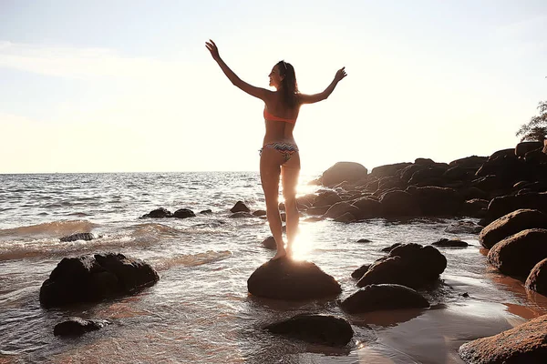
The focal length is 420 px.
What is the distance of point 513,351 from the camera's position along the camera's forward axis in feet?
8.09

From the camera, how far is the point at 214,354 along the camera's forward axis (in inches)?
114

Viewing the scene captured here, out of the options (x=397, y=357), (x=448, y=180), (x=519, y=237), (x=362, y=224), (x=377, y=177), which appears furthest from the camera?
(x=377, y=177)

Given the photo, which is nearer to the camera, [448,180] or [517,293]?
[517,293]

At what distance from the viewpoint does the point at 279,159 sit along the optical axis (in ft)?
15.1

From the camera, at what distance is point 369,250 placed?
7.54m

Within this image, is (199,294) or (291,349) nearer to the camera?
(291,349)

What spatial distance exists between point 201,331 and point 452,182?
2097cm

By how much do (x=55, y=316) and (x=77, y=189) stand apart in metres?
35.2

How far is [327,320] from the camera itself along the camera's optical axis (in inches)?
126

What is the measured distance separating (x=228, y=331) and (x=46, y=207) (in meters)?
18.8

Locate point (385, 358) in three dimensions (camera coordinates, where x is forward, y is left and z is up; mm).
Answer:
(2729, -726, -1152)

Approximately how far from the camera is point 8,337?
335 centimetres

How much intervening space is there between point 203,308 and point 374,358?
1846mm

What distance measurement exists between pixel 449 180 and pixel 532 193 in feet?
36.0

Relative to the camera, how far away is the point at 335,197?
724 inches

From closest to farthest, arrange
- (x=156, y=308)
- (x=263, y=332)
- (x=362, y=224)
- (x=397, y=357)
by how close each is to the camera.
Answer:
1. (x=397, y=357)
2. (x=263, y=332)
3. (x=156, y=308)
4. (x=362, y=224)

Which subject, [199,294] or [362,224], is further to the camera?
[362,224]

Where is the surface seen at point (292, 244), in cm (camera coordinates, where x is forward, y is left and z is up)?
(493, -22, -73)

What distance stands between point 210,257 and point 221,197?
2058cm

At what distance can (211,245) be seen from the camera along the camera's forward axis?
8594 millimetres

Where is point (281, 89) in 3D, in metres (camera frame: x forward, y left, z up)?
(4.57, -0.08, 1.01)

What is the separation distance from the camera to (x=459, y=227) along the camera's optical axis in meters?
10.6
